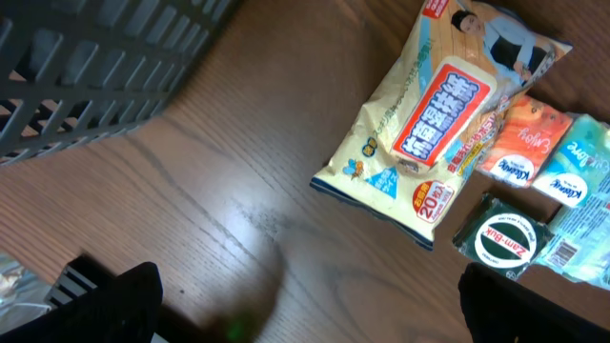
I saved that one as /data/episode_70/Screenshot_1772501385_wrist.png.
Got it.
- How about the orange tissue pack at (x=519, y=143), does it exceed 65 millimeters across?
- No.
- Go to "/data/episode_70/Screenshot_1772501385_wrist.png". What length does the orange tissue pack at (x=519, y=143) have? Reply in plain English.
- It's 74 millimeters long.
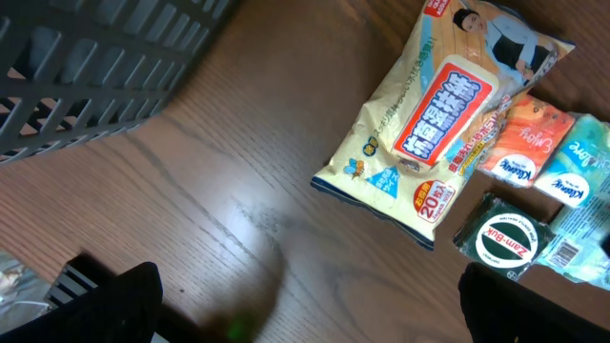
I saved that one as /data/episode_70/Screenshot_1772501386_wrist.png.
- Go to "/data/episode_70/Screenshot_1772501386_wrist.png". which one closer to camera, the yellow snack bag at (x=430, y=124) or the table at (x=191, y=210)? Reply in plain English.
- Should be the yellow snack bag.
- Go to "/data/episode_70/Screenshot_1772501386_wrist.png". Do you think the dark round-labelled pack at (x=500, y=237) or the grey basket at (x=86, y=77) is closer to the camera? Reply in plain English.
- I'd say the grey basket.
